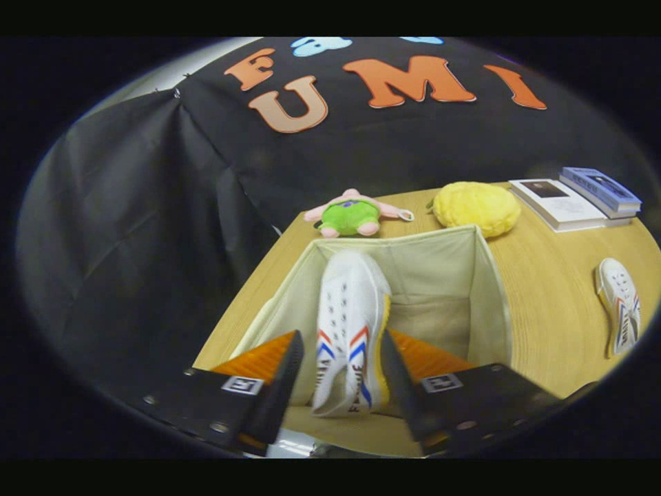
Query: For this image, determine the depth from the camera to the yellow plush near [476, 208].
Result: Approx. 31.8cm.
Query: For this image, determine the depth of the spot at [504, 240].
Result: Approx. 34.3cm.
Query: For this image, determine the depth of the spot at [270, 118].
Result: Approx. 68.6cm.
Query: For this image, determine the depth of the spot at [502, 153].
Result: Approx. 54.2cm.
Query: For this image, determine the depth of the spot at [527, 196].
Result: Approx. 38.4cm.
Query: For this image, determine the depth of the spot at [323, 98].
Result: Approx. 60.2cm.
